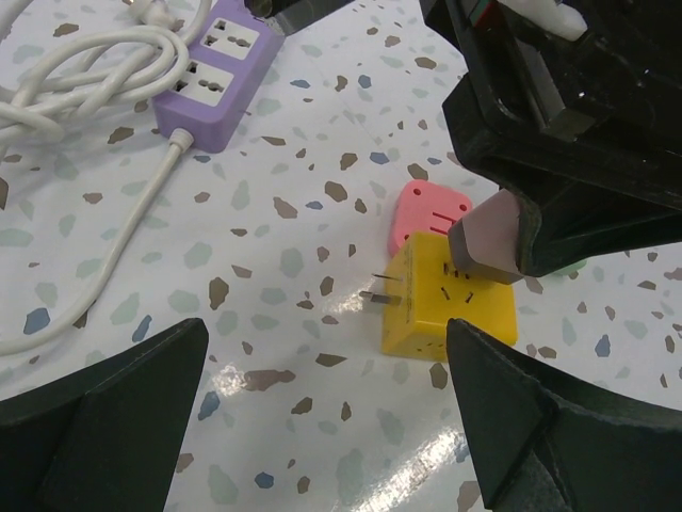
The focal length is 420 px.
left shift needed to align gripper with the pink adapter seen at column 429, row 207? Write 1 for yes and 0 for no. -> 0
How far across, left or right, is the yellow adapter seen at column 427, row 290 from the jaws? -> 5.0 centimeters right.
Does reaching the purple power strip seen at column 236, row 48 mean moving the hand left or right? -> Left.
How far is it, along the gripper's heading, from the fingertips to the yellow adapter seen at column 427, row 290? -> 5.1 centimeters.
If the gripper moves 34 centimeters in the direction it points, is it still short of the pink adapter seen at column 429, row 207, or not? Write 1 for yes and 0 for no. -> 0
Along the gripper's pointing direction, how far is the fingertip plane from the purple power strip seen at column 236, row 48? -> 23.1 centimeters.
